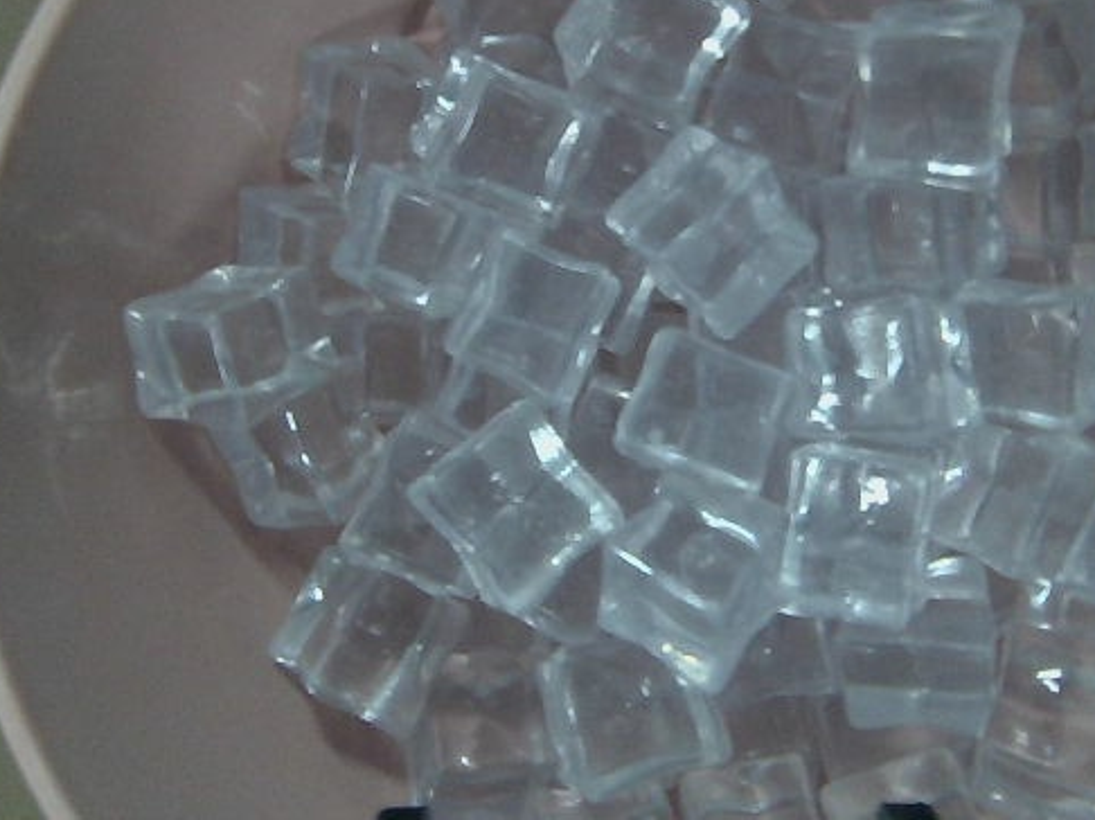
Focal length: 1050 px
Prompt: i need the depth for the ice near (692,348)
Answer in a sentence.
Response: Judging by eye, the ice near (692,348) is 16.2 centimetres from the camera.

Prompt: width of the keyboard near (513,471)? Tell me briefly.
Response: I can't see the keyboard here.

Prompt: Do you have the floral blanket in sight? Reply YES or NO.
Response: NO.

